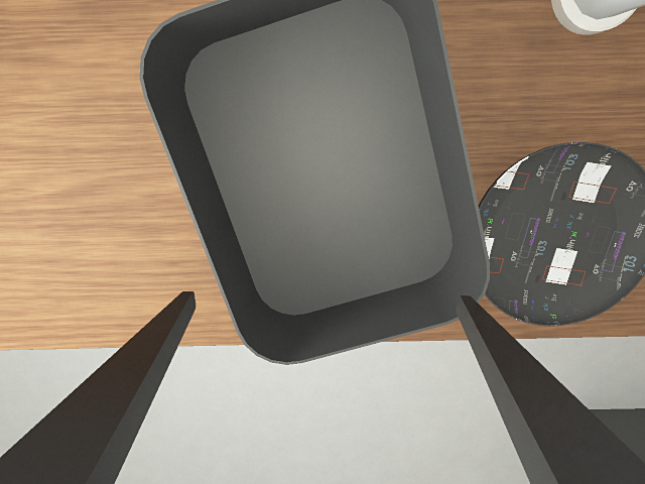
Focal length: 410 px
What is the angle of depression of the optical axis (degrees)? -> 74
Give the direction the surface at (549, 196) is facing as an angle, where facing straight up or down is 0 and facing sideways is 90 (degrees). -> 0
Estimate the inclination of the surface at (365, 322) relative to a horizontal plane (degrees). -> 90
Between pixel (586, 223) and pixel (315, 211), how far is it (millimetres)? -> 333
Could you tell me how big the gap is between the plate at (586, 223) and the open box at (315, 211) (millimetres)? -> 9
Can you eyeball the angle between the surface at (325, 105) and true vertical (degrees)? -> 90
